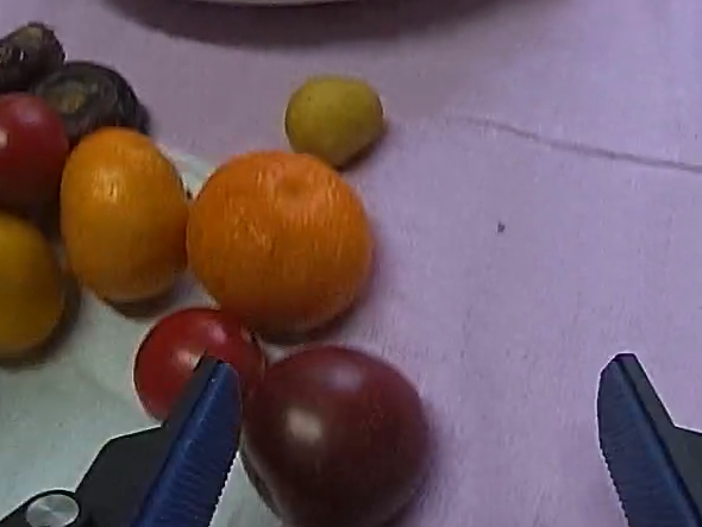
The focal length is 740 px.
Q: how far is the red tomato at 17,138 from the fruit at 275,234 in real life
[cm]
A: 7.3 cm.
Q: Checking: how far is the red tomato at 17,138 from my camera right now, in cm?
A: 16.3 cm.
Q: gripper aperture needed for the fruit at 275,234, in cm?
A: 4.4 cm.
